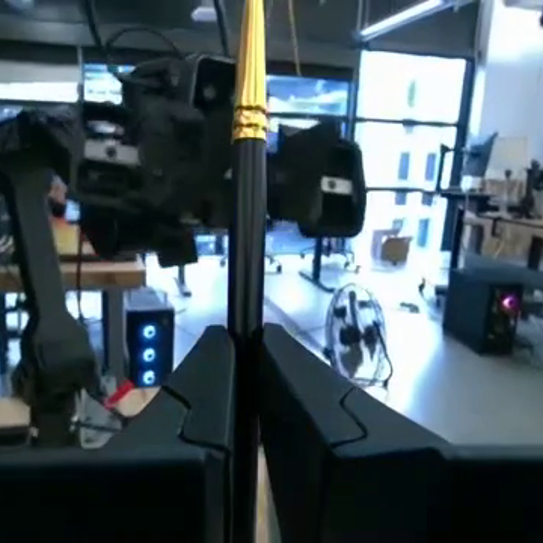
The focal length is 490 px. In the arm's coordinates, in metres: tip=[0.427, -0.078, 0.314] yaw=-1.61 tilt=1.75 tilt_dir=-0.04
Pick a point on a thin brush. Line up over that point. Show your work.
Thin brush: pixel (251, 138)
Where the gripper would land: (253, 351)
Offset right in the image ~ -0.001 m
Offset up in the image ~ 0.004 m
Image right, in the arm's axes = (cos(yaw), sin(yaw)) = (cos(-1.61), sin(-1.61)) = (-0.039, -0.999)
Image up, in the arm's axes = (-sin(yaw), cos(yaw)) = (0.999, -0.039)
Move = offset right * image right + offset up * image up = -0.001 * (-0.039, -0.999) + 0.004 * (0.999, -0.039) = (0.004, 0.001) m
New position = tip + move = (0.427, -0.078) + (0.004, 0.001) = (0.431, -0.077) m
Length of the move = sqrt(0.004**2 + 0.001**2) = 0.004 m
Lined up already (within 0.02 m)? 0.004 < 0.02, so yes
